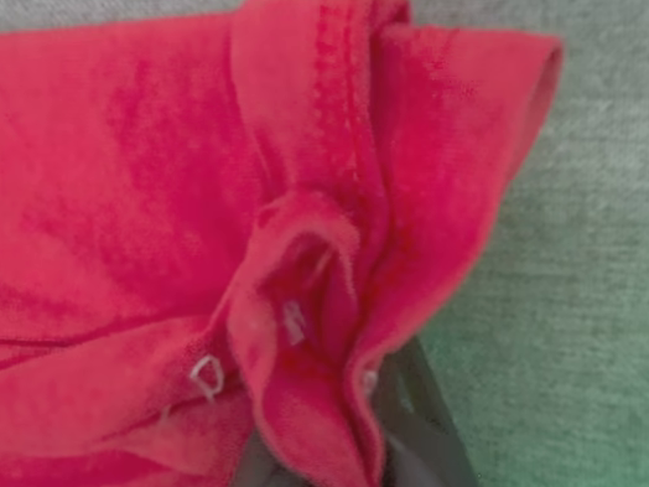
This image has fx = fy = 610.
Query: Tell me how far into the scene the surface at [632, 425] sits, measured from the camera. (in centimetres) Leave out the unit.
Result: 8.0
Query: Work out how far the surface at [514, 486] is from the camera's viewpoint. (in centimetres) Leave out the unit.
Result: 8.5
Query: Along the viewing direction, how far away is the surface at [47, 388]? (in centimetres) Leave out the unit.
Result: 9.5
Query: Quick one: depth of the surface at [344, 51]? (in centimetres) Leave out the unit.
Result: 7.7
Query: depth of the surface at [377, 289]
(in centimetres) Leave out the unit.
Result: 8.0
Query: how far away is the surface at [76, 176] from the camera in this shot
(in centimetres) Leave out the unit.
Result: 9.5
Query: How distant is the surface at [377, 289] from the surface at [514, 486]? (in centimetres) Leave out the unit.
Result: 3.4
